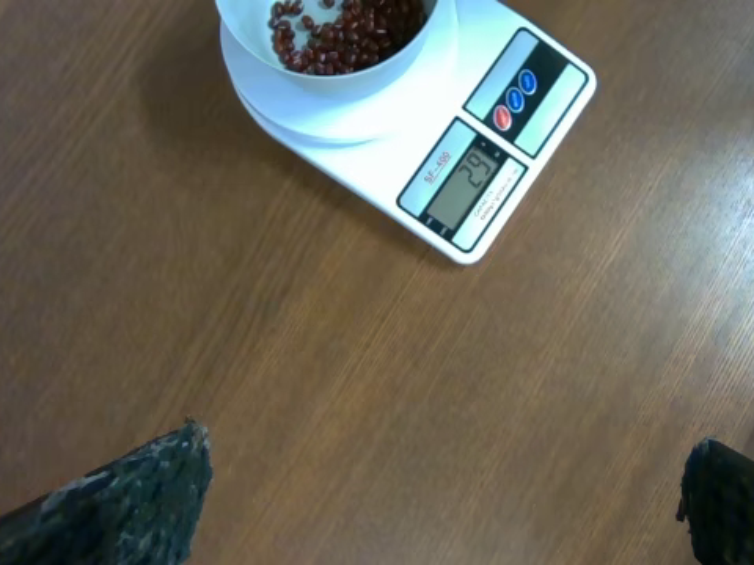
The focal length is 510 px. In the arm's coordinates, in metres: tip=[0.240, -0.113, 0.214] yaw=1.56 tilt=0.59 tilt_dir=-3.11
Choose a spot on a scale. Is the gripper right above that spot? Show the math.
Scale: at (439, 146)
Where the gripper would land: (462, 386)
Gap right in the image ≈ -0.016 m
Gap up in the image ≈ 0.147 m
Image right, in the arm's axes = (cos(yaw), sin(yaw)) = (cos(1.56), sin(1.56)) = (0.011, 1.000)
Image up, in the arm's axes = (-sin(yaw), cos(yaw)) = (-1.000, 0.011)
Move = gap right * image right + gap up * image up = -0.016 * (0.011, 1.000) + 0.147 * (-1.000, 0.011) = (-0.147, -0.014) m
Target = tip + move = (0.240, -0.113) + (-0.147, -0.014) = (0.093, -0.127) m
Distance to move = sqrt((-0.147)^2 + (-0.014)^2) = 0.148 m
Lined up (within 0.02 m)? 0.148 >= 0.02, so no
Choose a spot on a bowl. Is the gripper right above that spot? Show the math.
Bowl: at (333, 87)
Where the gripper would land: (462, 386)
Gap right in the image ≈ -0.069 m
Gap up in the image ≈ 0.161 m
Image right, in the arm's axes = (cos(yaw), sin(yaw)) = (cos(1.56), sin(1.56)) = (0.011, 1.000)
Image up, in the arm's axes = (-sin(yaw), cos(yaw)) = (-1.000, 0.011)
Move = gap right * image right + gap up * image up = -0.069 * (0.011, 1.000) + 0.161 * (-1.000, 0.011) = (-0.162, -0.067) m
Target = tip + move = (0.240, -0.113) + (-0.162, -0.067) = (0.078, -0.180) m
Distance to move = sqrt((-0.162)^2 + (-0.067)^2) = 0.175 m
Lined up (within 0.02 m)? 0.175 >= 0.02, so no
